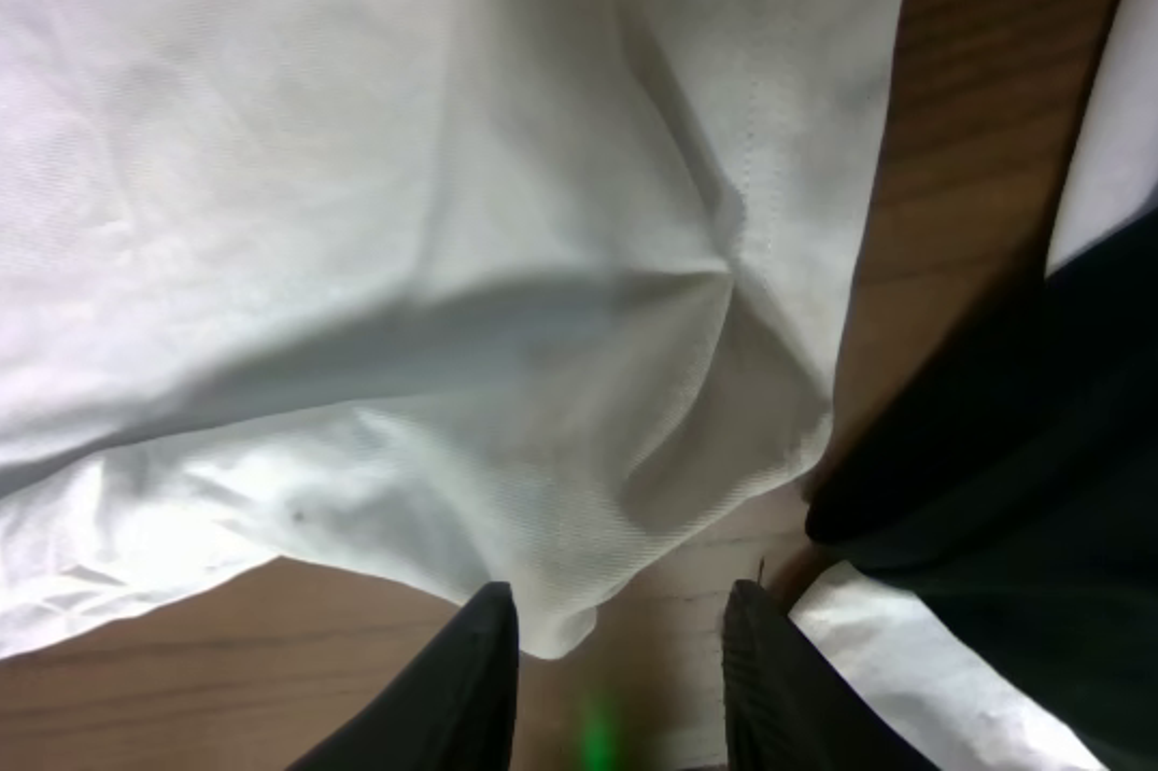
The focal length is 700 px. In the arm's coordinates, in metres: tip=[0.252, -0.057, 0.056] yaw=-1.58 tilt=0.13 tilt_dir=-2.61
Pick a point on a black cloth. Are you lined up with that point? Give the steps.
Black cloth: at (1079, 427)
Spot straight below the gripper: (604, 386)
Error right in the image ≈ 0.094 m
Error up in the image ≈ 0.001 m
Image right, in the arm's axes = (cos(yaw), sin(yaw)) = (cos(-1.58), sin(-1.58)) = (-0.009, -1.000)
Image up, in the arm's axes = (-sin(yaw), cos(yaw)) = (1.000, -0.009)
Move = error right × image right + error up × image up = 0.094 × (-0.009, -1.000) + 0.001 × (1.000, -0.009) = (0.000, -0.094) m
Goal = tip + move = (0.252, -0.057) + (0.000, -0.094) = (0.252, -0.151) m
Length of the move = √(0.000² + (-0.094)²) = 0.094 m
Lined up (within 0.02 m)? 0.094 ≥ 0.02, so no
